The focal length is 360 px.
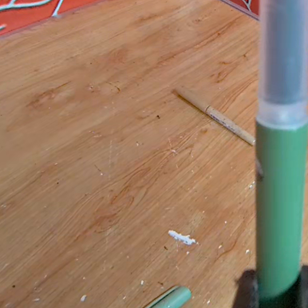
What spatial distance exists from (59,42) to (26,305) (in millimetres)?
362

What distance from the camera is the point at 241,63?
54.9cm

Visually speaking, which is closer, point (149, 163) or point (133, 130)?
point (149, 163)

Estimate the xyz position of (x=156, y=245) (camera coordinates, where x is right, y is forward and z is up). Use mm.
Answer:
(7, 384, -80)

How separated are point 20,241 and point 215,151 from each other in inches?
8.00

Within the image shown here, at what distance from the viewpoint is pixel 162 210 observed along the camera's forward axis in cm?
40.5

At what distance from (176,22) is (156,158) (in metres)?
0.285

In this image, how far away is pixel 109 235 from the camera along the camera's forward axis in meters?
0.396

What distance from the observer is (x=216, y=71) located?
53.9cm

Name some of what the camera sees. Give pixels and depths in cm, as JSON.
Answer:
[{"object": "green plastic stick pen", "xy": [282, 174], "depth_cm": 7.6}]

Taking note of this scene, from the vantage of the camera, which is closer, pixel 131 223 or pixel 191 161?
pixel 131 223

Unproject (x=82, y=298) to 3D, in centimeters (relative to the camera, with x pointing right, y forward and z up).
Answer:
(-5.1, 36.4, -10.9)

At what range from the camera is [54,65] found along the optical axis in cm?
56.4

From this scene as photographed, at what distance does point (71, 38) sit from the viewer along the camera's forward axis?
606 millimetres

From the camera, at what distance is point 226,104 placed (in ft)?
1.620

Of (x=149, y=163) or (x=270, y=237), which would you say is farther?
(x=149, y=163)

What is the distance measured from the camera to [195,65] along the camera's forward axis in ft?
1.810

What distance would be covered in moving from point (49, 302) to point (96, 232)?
0.205 feet
